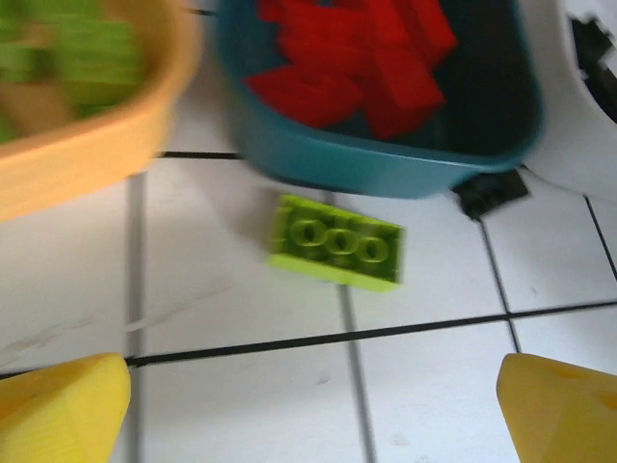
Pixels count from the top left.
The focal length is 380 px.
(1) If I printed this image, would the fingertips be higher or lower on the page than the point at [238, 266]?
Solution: Lower.
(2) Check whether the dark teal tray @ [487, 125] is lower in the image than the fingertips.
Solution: No.
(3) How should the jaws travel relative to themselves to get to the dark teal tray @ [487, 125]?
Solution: 10.0 centimeters right, 3.2 centimeters up and 15.1 centimeters forward.
